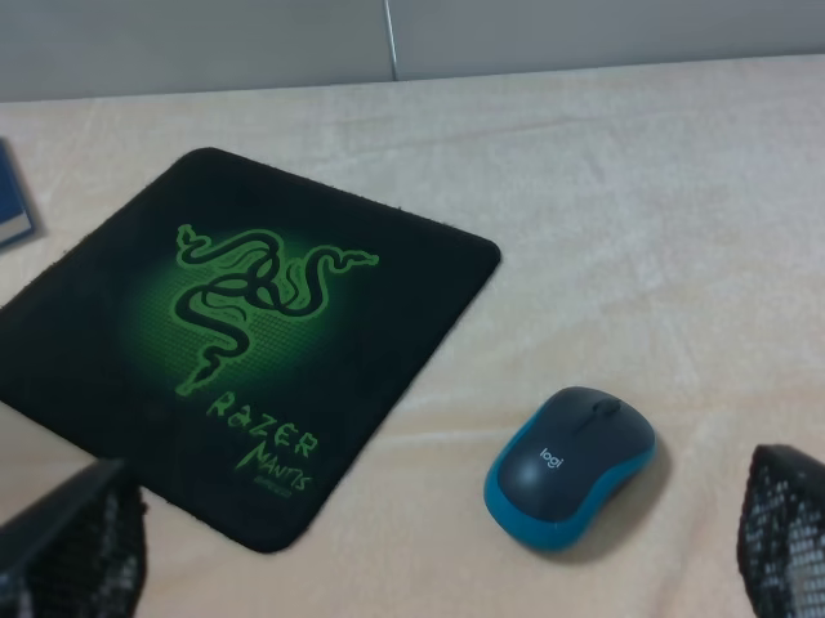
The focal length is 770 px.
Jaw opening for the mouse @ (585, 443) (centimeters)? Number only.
5

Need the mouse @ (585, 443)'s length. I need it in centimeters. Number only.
9

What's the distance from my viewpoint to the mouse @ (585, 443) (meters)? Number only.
0.38

